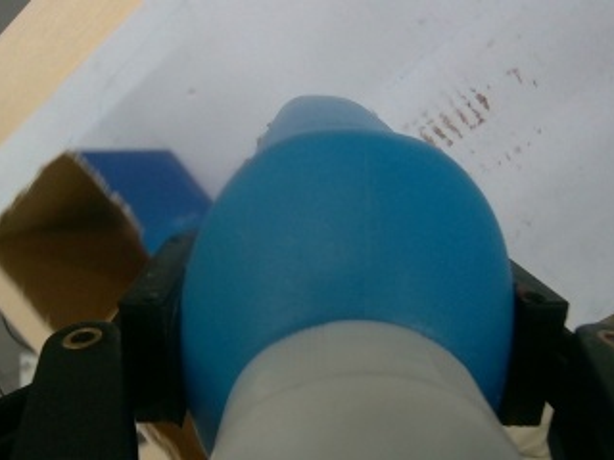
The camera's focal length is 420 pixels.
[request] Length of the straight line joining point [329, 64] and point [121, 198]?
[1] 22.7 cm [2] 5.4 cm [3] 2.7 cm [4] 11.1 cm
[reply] [1]
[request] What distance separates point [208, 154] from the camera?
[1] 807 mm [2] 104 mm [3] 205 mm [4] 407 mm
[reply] [4]
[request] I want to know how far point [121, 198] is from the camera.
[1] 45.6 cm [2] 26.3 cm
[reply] [2]
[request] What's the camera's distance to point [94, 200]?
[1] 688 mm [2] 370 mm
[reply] [2]
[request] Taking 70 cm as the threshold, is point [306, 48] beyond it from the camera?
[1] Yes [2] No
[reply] [2]
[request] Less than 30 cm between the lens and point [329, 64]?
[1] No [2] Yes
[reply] [1]
